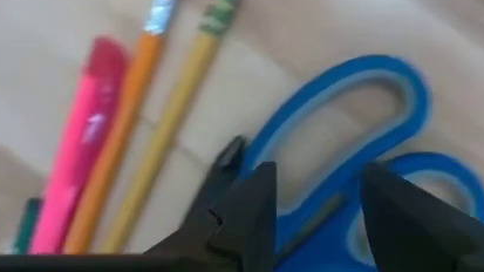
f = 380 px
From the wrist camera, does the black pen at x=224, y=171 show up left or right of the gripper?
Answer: Hmm, left.
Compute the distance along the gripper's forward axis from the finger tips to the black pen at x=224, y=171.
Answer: Approximately 22 mm.
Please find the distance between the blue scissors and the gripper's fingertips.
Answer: I'd put it at 35 mm.
